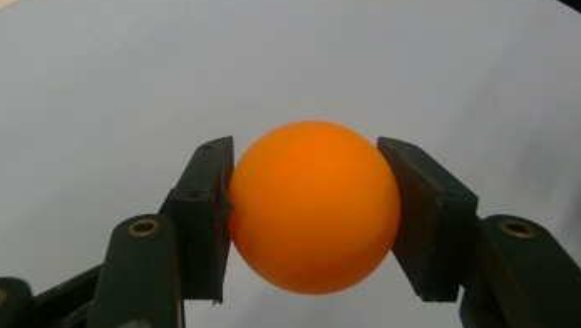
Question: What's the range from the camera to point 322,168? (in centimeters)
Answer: 8.3

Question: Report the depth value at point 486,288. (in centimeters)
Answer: 7.2

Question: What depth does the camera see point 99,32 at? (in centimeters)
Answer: 23.4

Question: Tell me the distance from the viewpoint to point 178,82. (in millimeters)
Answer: 229

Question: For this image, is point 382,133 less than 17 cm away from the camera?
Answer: no

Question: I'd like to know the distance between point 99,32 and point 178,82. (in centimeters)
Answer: 6.6

